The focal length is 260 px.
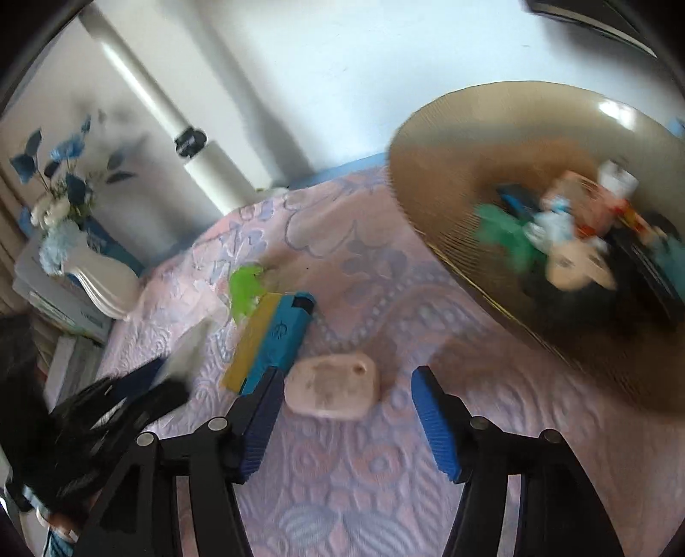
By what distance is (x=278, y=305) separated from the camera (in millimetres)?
180

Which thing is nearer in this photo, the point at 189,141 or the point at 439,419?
the point at 439,419

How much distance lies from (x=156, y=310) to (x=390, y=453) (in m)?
0.341

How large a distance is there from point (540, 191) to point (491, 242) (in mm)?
101

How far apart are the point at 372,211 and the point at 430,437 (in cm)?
17.0

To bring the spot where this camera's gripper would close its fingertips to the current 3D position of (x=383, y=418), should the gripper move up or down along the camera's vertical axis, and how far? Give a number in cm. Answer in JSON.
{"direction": "down", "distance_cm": 2.0}

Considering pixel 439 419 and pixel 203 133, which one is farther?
pixel 203 133

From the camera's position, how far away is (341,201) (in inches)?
8.73

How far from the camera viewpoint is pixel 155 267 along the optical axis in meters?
0.372

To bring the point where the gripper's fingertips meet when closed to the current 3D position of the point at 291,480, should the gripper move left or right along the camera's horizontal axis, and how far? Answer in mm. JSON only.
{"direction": "left", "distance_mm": 30}

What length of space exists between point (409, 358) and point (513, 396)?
58 mm

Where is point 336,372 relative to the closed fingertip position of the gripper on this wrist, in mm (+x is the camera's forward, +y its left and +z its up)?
(16, 6, -2)

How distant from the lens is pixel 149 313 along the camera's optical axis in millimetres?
302

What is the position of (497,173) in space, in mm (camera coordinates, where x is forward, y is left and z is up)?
(165, -121, 103)

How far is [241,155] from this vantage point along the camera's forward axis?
29.8cm

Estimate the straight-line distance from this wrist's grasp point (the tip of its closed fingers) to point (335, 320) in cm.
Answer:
4.5

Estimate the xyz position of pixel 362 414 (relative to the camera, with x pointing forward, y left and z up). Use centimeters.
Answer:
(12.6, -0.9, -5.6)

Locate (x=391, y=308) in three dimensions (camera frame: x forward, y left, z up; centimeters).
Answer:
(15.3, -2.7, -0.3)

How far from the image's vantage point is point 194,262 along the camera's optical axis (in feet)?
0.906

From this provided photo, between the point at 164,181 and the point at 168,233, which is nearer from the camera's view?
the point at 164,181

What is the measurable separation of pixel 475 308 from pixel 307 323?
10.4cm

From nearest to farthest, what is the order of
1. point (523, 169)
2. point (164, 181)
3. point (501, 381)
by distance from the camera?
point (501, 381), point (523, 169), point (164, 181)

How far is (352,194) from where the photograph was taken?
22.1cm

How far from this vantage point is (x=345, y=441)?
121 mm

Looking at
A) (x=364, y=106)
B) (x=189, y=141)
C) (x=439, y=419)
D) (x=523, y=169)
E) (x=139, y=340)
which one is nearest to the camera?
(x=439, y=419)

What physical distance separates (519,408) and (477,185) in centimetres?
15.2

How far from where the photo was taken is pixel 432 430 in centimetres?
8.4
